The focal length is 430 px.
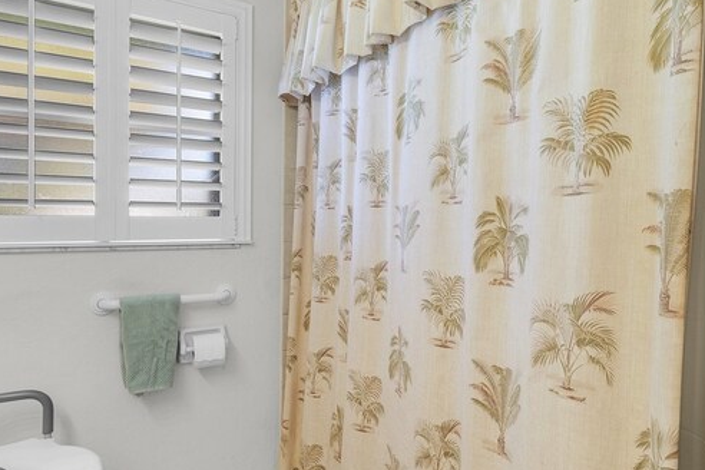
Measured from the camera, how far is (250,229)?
6.15 feet

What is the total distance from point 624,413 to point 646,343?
0.46ft

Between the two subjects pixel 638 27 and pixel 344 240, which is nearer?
pixel 638 27

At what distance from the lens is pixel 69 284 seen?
156 cm

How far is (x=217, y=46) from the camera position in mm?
1787

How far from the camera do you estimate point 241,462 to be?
1901mm

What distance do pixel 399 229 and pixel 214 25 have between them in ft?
3.89

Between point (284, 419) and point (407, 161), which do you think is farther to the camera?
point (284, 419)

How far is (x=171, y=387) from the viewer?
173 cm

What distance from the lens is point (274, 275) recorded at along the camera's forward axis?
196cm

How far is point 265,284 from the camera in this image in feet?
6.35

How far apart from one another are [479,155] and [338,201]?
0.70 meters

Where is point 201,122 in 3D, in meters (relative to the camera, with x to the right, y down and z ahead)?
(-0.61, -0.45, 1.77)

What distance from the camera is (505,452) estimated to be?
988 millimetres

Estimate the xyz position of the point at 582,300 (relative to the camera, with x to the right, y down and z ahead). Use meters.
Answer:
(0.45, 0.13, 0.84)

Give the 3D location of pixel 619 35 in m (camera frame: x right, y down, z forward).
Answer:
(0.50, -0.37, 0.80)

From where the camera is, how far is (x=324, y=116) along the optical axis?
175 cm

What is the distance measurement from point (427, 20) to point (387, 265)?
2.38 ft

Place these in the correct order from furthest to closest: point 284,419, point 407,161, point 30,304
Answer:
point 284,419
point 30,304
point 407,161

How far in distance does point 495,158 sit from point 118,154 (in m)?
1.34

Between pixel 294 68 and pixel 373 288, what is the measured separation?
3.20 feet

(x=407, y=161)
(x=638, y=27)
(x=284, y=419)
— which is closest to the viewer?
(x=638, y=27)
